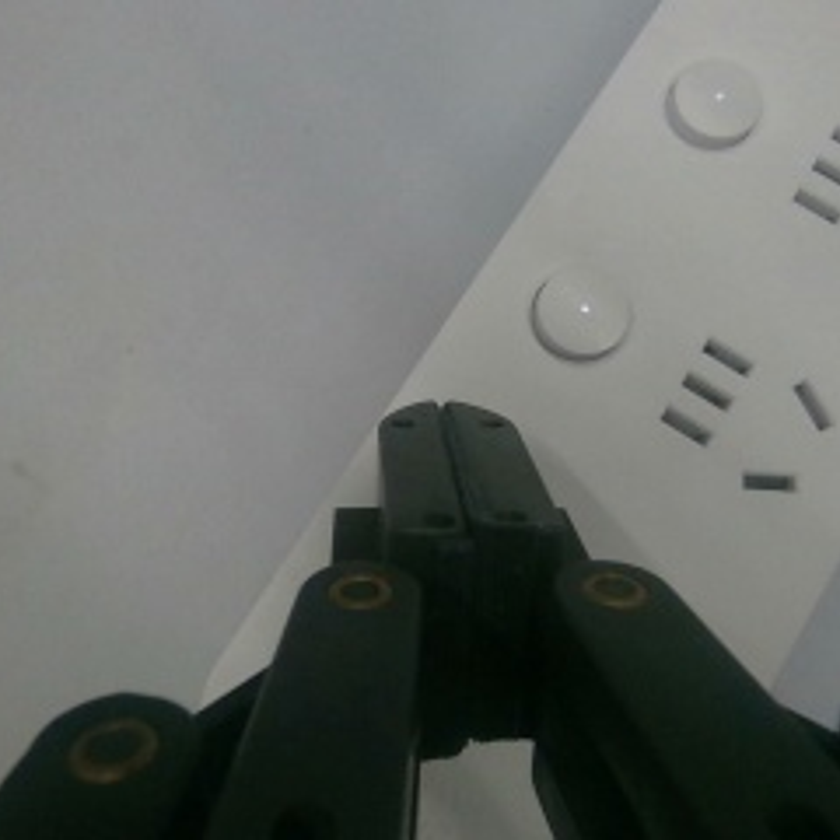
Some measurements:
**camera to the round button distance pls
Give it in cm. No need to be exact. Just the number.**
11

